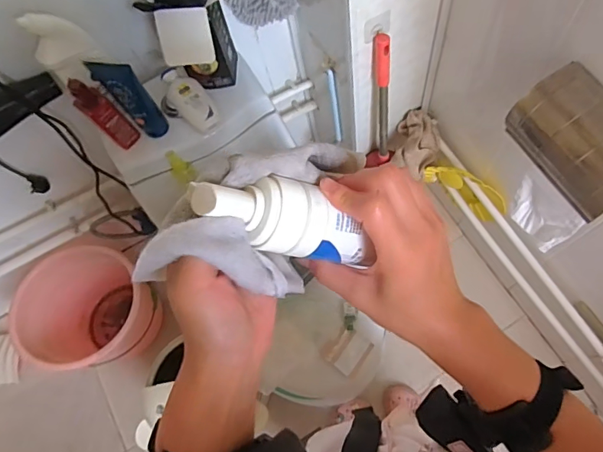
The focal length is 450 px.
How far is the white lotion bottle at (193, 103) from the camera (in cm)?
86.7
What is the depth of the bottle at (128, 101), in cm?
79.5
